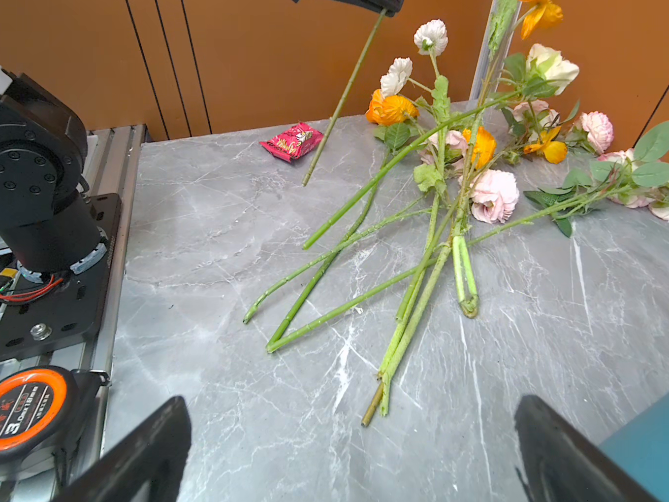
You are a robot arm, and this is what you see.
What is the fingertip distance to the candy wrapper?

Approximately 17.6 inches.

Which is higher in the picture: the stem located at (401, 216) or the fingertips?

The stem located at (401, 216).

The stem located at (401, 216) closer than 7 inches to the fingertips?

no

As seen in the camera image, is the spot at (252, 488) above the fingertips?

No.

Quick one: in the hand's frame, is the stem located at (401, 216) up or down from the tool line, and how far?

Down: 3.1 inches.

